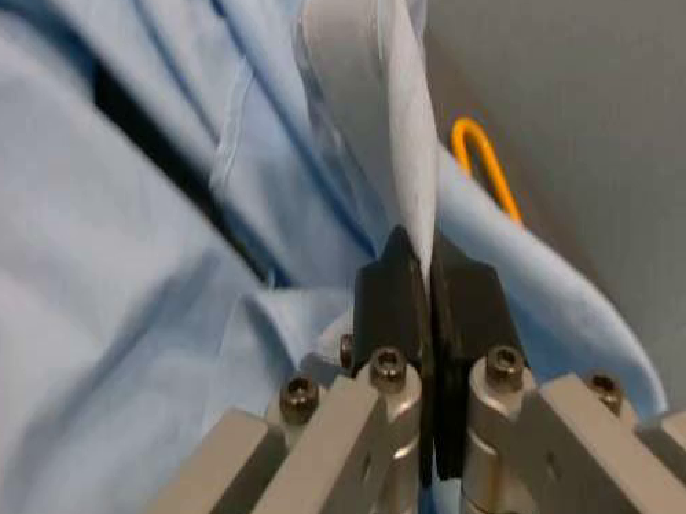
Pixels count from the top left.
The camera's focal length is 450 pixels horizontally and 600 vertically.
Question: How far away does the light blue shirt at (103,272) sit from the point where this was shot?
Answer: 152 mm

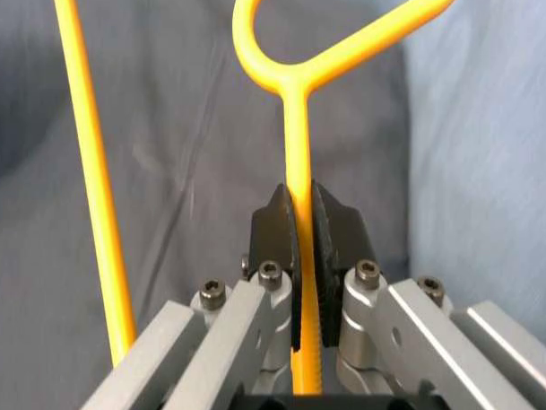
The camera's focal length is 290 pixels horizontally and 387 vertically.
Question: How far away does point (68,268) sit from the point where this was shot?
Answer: 196 mm

